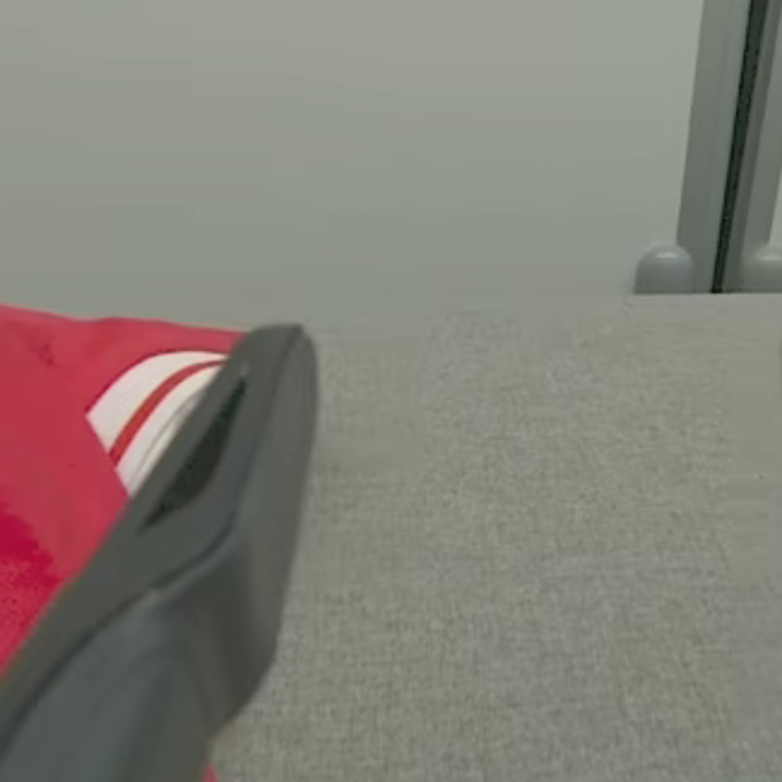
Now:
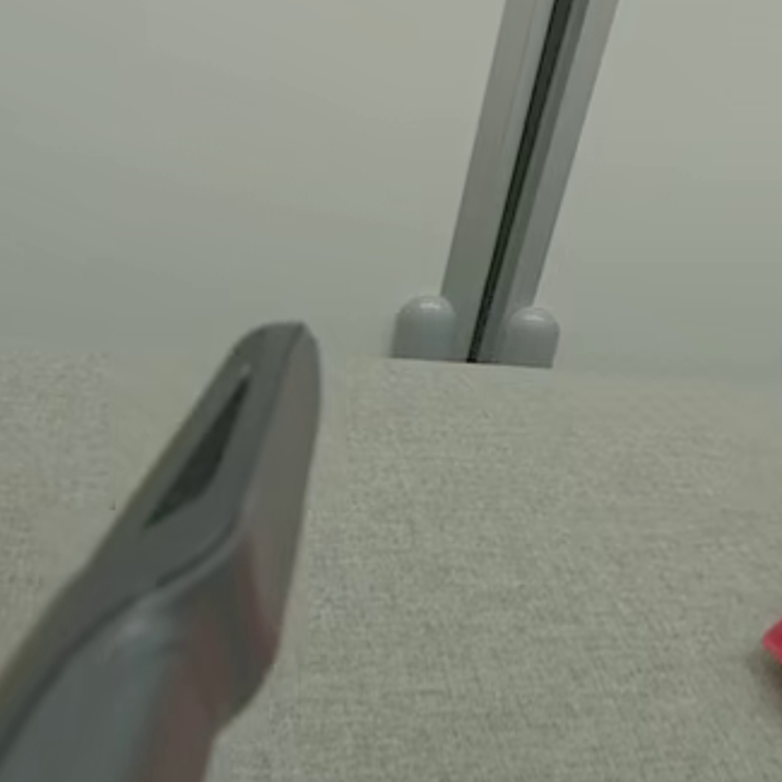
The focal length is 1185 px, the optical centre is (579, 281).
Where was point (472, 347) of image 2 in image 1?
[713, 288]
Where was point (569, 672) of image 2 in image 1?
out of view
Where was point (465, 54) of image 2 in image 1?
[676, 3]
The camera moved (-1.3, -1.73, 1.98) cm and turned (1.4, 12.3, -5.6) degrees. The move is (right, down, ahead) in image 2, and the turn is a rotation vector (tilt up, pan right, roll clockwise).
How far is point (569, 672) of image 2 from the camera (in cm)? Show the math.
In image 1: out of view, so can't triangulate
Estimated depth ~ 29.6 cm
